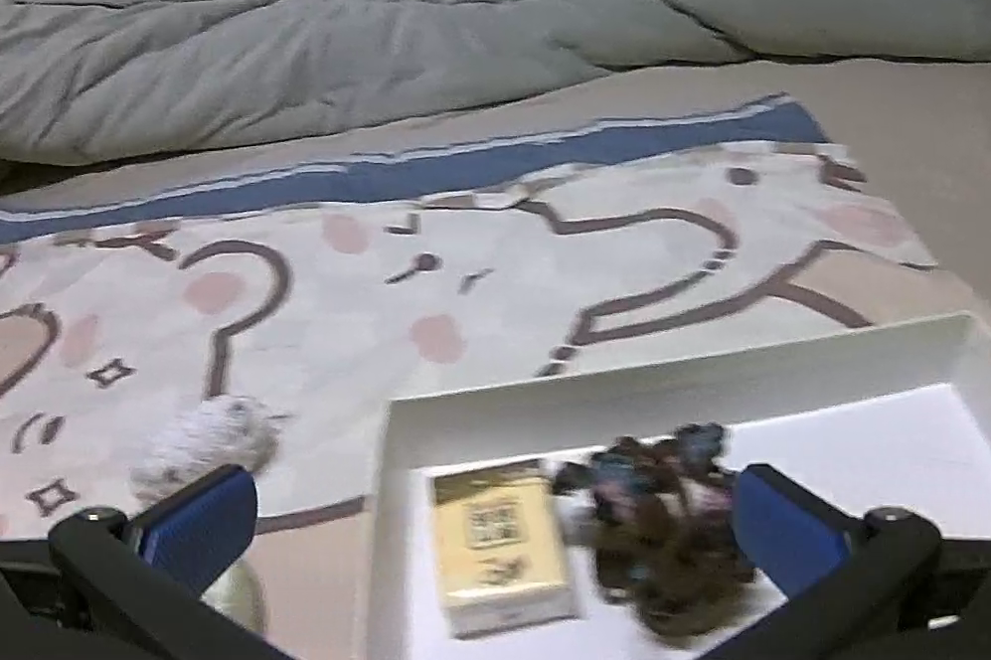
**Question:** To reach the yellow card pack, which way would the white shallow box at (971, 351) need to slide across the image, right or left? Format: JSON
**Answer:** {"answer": "left"}

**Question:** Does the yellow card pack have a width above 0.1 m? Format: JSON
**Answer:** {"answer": false}

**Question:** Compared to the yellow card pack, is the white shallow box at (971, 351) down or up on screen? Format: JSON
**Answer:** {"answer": "up"}

